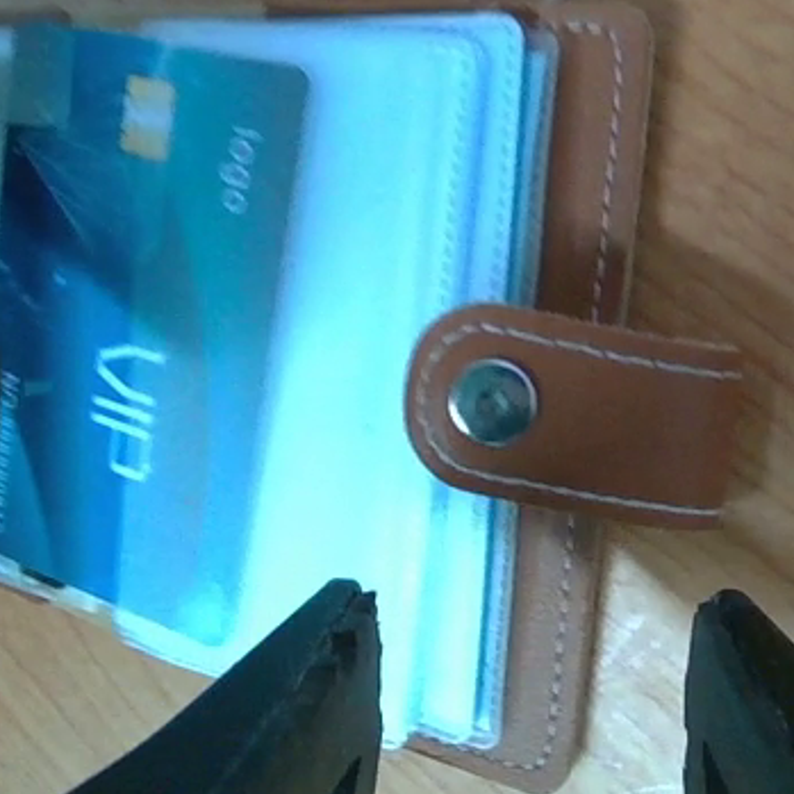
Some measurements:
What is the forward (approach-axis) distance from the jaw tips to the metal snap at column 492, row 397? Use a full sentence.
Ignoring sideways offset, the metal snap at column 492, row 397 is ahead of the fingertips along the tool axis by 1.4cm.

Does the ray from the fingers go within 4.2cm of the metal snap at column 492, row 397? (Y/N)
Y

